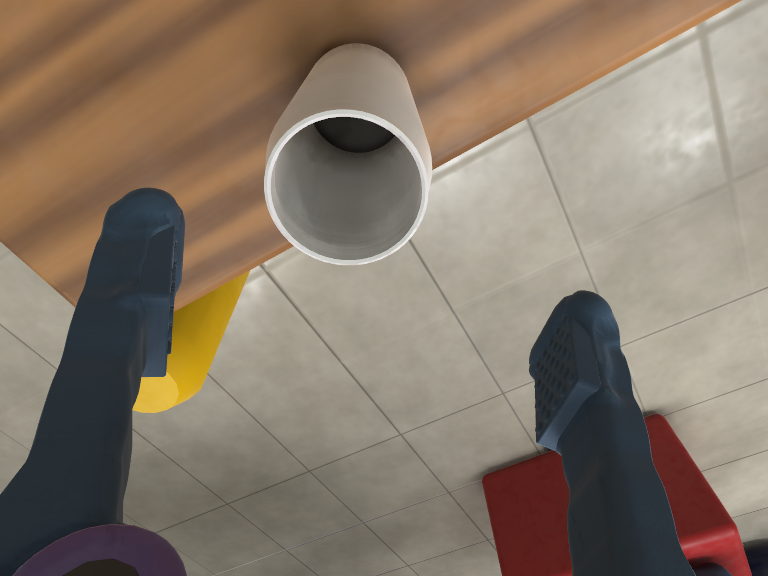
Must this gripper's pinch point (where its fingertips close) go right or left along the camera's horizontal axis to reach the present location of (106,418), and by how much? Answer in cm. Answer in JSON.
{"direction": "left", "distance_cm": 3.6}

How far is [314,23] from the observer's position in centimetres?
30.3

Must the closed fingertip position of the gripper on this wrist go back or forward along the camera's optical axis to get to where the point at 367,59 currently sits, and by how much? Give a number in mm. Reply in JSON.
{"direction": "forward", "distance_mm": 119}

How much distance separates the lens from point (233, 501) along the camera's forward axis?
6.417ft

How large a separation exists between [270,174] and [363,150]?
0.170m

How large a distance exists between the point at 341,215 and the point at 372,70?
2.80 inches

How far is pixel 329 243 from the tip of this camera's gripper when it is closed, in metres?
0.088

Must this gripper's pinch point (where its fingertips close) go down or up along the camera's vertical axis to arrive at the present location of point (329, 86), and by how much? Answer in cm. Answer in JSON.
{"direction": "up", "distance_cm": 7.9}

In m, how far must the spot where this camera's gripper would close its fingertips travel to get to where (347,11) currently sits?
0.237

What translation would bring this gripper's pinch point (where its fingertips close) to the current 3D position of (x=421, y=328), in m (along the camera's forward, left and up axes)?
(1.367, -0.119, -0.126)

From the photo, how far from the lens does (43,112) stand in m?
0.329

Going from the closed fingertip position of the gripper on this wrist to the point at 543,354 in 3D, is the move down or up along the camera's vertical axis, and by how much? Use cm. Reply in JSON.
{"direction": "down", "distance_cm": 1.9}

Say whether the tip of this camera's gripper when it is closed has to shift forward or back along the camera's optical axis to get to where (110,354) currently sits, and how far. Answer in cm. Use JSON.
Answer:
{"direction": "back", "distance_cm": 5.7}

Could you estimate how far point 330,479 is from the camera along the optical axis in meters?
1.892

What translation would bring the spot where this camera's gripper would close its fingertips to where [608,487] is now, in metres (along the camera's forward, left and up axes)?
(-0.050, -0.042, -0.036)

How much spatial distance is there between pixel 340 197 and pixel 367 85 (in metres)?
0.085

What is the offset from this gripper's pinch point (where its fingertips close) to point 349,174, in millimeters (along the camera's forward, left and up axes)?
(170, 19, 71)

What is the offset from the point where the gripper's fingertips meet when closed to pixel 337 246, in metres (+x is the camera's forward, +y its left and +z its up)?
(0.082, 0.018, 0.018)

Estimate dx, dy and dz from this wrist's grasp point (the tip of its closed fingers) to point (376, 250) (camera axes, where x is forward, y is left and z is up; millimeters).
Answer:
(73, 0, 15)

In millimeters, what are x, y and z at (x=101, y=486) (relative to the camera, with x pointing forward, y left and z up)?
(61, 35, -25)
